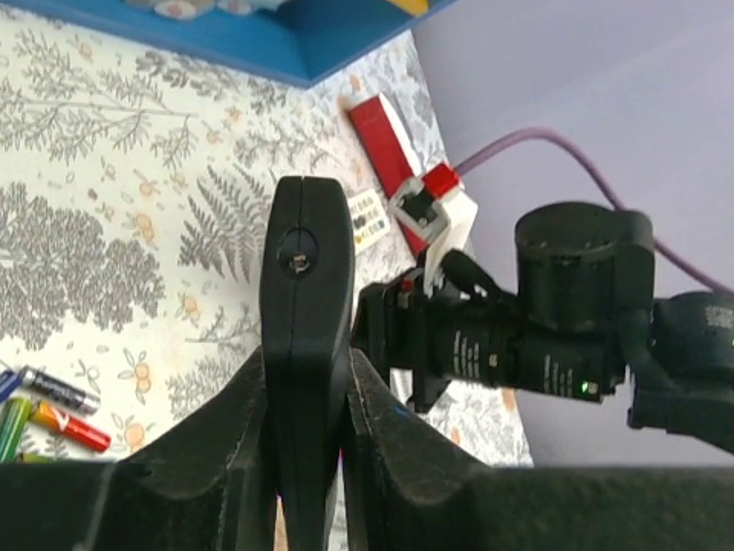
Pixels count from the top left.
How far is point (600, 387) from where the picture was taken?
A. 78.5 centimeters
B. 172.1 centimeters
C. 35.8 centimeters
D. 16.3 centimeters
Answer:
C
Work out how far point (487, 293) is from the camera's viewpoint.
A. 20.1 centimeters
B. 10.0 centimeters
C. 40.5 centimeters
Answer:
C
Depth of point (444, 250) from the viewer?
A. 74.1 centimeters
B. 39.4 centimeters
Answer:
B
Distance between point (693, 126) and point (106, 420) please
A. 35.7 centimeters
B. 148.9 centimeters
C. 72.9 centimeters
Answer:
C
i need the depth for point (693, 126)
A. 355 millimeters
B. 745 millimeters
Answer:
B
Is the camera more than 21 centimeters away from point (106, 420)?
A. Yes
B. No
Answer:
A
